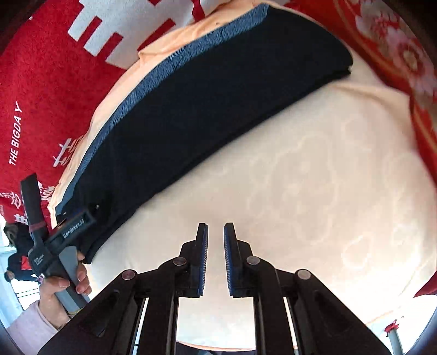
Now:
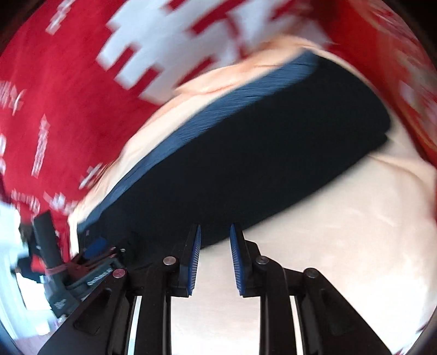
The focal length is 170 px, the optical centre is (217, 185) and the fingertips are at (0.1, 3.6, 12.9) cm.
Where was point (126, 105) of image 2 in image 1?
[92, 74]
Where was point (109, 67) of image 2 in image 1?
[78, 38]
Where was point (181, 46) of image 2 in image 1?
[142, 13]
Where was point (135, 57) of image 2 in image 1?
[100, 27]
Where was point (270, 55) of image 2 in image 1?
[227, 14]
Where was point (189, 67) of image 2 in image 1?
[149, 31]
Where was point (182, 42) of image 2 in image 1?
[143, 9]
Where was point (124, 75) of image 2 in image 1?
[91, 45]
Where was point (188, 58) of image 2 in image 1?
[148, 23]
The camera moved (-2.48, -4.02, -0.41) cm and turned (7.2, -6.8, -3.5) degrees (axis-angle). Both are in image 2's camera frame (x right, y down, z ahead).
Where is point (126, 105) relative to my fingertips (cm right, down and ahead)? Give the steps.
Match in image 1: (92, 74)
Lens distortion: too large to triangulate
Depth ≈ 22.7 cm
Right of the camera ≈ -14.9 cm
Down from the camera ≈ -13.1 cm
Offset = (right, down, depth) - fingertips = (-14.9, -13.1, 22.7) - (0.1, 3.6, 12.9) = (-15.0, -16.7, 9.8) cm
Would the fingertips close on that exact spot? no
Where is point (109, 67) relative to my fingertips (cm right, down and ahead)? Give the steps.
Match in image 1: (78, 38)
Lens distortion: too large to triangulate
Depth ≈ 15.5 cm
Right of the camera ≈ -14.8 cm
Down from the camera ≈ -16.3 cm
Offset = (right, down, depth) - fingertips = (-14.8, -16.3, 15.5) - (0.1, 3.6, 12.9) = (-14.9, -19.9, 2.6) cm
Would the fingertips close on that exact spot? no
